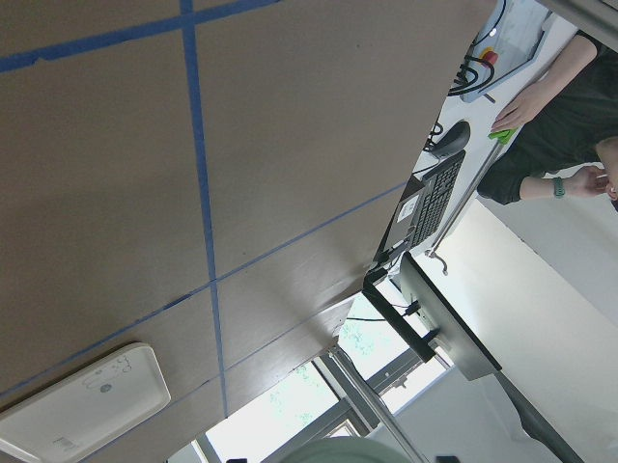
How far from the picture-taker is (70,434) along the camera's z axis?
27.93 inches

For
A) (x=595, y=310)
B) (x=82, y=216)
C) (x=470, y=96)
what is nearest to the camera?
(x=82, y=216)

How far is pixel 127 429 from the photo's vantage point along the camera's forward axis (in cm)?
85.5

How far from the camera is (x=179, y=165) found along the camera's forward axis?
0.429 meters

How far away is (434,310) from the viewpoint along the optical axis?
109.3cm

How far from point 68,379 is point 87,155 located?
0.367 meters

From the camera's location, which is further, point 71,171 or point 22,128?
point 71,171

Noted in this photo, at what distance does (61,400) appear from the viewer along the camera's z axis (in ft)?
2.013

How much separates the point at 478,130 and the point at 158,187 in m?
0.936

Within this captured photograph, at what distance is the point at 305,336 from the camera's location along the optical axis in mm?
1139

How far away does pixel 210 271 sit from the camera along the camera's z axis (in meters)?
0.613

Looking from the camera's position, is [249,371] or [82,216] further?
[249,371]

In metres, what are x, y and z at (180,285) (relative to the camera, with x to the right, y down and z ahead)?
(-0.169, 0.068, 0.589)

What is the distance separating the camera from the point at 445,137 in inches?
40.72

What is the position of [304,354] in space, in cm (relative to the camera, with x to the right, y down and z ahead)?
(-1.2, 34.5, 127.5)

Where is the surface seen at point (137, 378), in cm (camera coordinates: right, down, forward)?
(-27.1, 23.0, 70.8)

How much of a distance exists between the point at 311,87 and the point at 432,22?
0.554 feet

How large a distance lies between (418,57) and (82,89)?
1.268 feet

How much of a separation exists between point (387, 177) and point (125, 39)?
1.662 feet

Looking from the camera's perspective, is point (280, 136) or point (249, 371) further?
point (249, 371)

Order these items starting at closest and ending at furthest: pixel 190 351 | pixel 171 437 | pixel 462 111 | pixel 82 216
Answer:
pixel 82 216 → pixel 190 351 → pixel 462 111 → pixel 171 437

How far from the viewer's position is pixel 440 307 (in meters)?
1.025

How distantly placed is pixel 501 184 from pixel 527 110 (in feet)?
1.037
